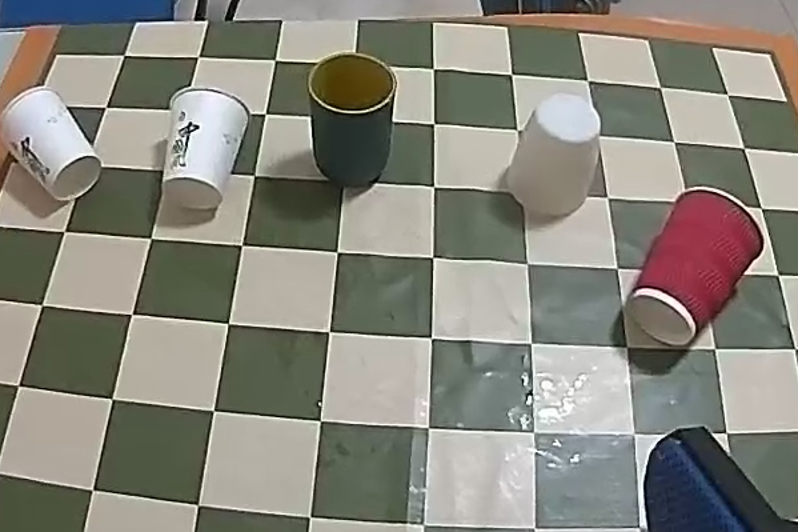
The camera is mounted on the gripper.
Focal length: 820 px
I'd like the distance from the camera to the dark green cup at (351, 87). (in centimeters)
68 centimeters

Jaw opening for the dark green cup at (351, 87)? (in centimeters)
6 centimeters

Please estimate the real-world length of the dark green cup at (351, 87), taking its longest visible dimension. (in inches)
4 inches

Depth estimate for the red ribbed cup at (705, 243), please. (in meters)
0.58 meters

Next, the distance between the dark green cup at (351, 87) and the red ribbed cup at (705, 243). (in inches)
12 inches

